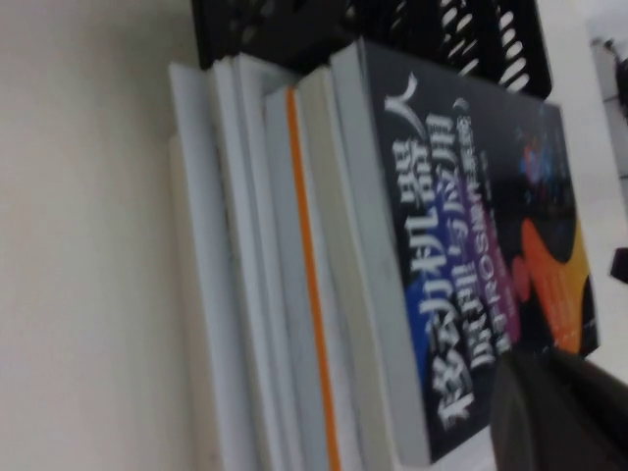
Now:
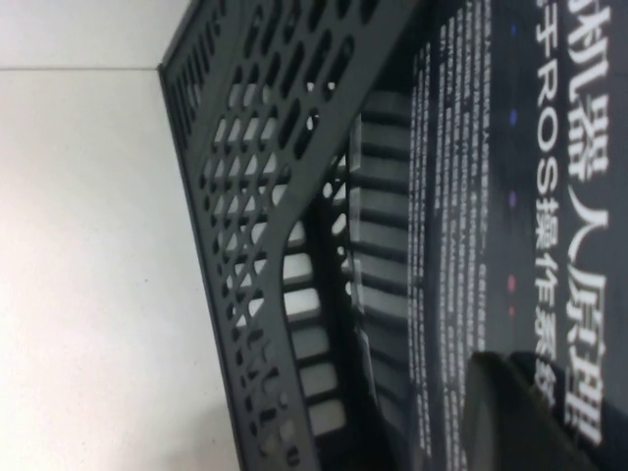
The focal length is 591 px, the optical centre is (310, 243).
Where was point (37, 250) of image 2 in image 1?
out of view
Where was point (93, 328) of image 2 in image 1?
out of view
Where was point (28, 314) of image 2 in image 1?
out of view
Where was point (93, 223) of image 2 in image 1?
out of view
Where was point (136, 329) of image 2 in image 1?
out of view
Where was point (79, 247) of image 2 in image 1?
out of view
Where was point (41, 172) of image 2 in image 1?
out of view
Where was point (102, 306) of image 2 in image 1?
out of view
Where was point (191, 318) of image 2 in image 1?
out of view
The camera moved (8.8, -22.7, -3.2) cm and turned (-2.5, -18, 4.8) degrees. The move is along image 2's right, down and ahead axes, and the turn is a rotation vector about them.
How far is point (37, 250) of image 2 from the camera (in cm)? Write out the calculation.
Same point in image 1: out of view, so can't triangulate
Depth by eye ~ 34.9 cm
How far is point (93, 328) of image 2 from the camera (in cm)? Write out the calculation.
Same point in image 1: out of view, so can't triangulate
Depth by eye ~ 35.3 cm
